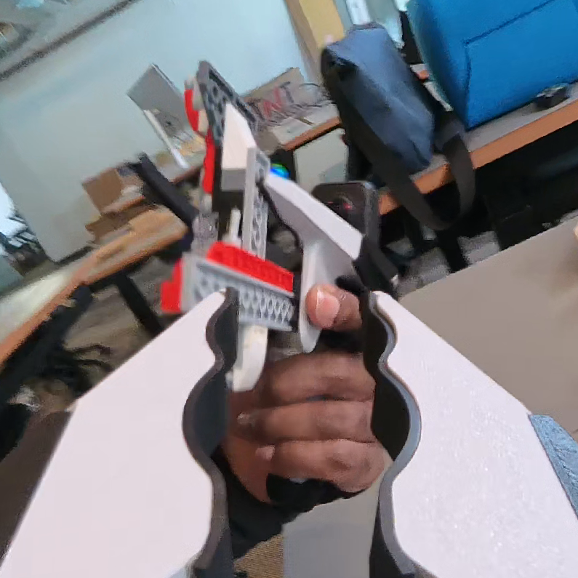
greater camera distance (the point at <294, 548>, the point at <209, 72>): the point at <294, 548>
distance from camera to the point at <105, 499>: 3 inches
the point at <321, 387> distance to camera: 11 inches
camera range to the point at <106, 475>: 3 inches
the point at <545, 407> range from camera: 15 inches
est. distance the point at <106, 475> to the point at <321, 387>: 8 inches
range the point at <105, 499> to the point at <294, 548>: 13 inches
